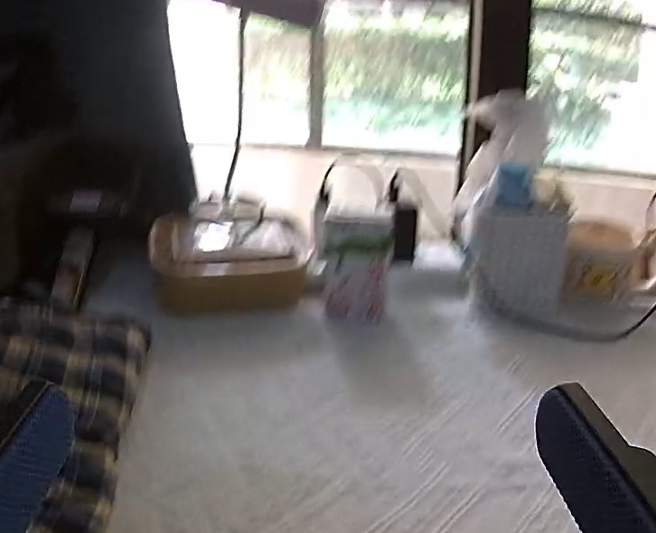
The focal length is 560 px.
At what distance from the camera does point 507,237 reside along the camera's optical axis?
0.53 m

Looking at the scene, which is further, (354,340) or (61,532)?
(354,340)

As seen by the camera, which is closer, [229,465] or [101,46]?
[229,465]

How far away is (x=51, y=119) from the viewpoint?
602mm

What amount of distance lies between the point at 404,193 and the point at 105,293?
0.35 m

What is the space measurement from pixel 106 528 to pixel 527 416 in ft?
1.06

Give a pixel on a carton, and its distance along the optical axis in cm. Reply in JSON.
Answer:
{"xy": [356, 275], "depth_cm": 53.4}

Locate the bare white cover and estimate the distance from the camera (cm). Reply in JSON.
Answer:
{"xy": [329, 514], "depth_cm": 33.5}

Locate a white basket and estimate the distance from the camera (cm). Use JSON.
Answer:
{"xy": [523, 257], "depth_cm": 53.1}

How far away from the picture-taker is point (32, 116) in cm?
58.8

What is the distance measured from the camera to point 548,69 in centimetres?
190.0

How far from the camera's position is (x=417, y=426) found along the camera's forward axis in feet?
1.36

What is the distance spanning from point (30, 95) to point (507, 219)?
1.837 feet

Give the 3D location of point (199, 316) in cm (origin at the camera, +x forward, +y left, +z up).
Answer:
(54.3, 12.7, -5.1)

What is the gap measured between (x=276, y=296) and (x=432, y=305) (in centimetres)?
16.6

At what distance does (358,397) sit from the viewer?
45.0 cm

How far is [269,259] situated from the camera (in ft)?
1.77

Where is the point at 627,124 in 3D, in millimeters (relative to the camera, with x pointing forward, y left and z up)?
(1933, -1200, 543)

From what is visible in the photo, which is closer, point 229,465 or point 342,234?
point 229,465

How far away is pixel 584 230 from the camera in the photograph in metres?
0.59
